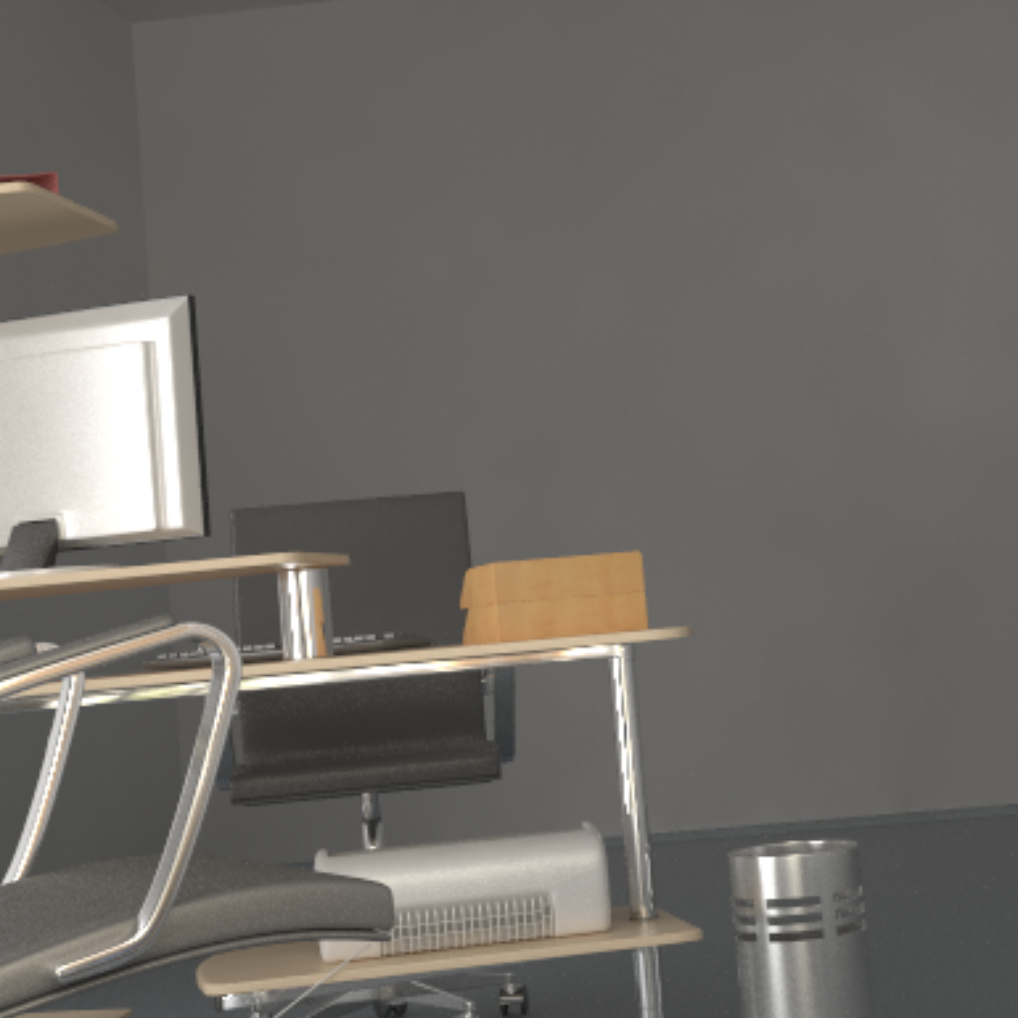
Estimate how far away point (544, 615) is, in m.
3.560
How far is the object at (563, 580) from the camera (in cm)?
359.5
